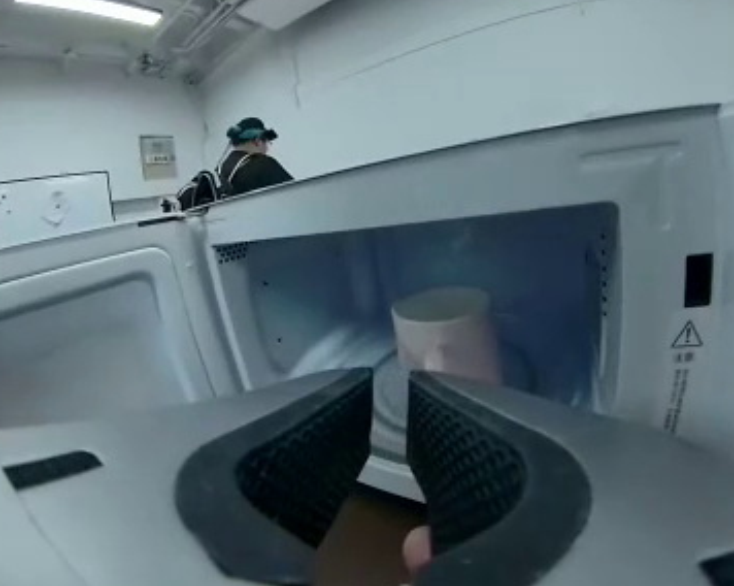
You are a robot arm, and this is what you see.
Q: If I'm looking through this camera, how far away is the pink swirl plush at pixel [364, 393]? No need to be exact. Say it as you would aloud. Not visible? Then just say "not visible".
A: not visible
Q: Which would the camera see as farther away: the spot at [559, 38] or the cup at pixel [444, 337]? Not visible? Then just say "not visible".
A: the spot at [559, 38]
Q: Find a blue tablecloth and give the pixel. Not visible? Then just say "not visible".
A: not visible
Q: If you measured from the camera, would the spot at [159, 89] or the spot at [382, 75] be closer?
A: the spot at [382, 75]
